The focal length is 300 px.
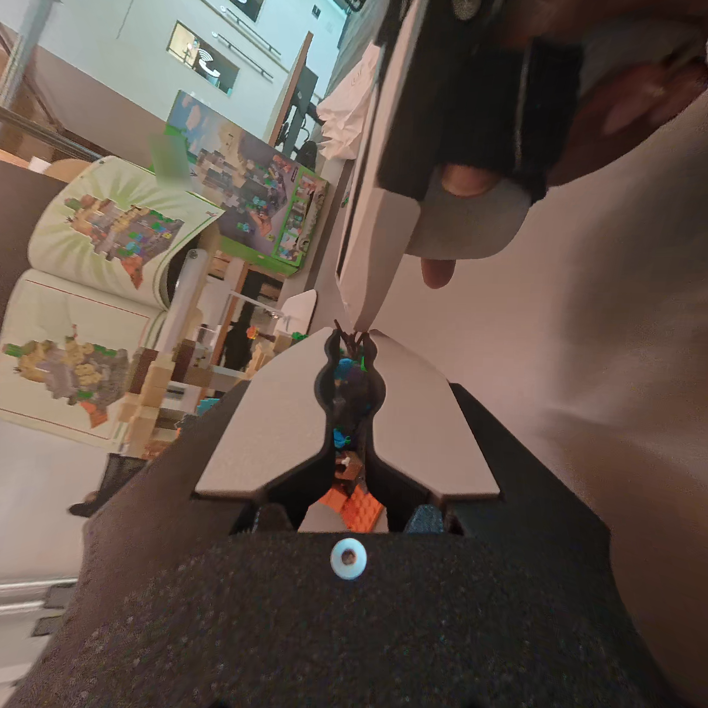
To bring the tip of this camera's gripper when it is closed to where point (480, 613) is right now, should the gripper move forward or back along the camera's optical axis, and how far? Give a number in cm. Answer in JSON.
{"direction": "back", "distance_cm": 10.0}

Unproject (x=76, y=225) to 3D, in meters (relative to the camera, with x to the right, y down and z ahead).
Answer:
(-0.344, -0.159, 0.368)

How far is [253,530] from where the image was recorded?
58 millimetres

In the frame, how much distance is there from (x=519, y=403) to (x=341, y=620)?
5.85 inches

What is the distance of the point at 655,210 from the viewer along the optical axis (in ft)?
0.444

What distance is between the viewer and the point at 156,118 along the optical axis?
367.8cm

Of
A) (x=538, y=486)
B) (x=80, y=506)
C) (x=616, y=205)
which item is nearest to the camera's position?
(x=538, y=486)

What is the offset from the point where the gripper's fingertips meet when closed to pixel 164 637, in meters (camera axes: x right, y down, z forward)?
(-0.024, 0.048, -0.103)

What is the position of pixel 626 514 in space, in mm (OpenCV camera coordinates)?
(105, 62, 114)

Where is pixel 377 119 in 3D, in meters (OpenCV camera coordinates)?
(0.007, -0.076, 0.096)

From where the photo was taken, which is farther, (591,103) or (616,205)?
(616,205)

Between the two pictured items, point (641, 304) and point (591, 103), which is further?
point (641, 304)

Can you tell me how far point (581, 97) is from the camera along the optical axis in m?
0.089

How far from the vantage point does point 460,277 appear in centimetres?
22.2

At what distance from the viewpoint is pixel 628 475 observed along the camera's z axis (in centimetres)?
11.7

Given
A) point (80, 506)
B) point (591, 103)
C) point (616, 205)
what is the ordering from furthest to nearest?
point (80, 506), point (616, 205), point (591, 103)

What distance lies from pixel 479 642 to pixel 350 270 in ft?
0.320

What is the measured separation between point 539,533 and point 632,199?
0.172 m

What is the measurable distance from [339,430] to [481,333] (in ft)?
0.464

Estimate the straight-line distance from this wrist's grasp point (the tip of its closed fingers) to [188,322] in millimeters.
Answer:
358

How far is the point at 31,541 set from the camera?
11.531 feet

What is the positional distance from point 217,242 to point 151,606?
1.511ft

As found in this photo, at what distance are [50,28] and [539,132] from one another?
5.606m

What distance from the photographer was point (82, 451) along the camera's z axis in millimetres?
3655

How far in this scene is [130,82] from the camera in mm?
3540

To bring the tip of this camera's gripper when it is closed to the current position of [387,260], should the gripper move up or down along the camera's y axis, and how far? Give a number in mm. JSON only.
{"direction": "up", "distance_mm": 22}

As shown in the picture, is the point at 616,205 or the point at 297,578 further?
the point at 616,205
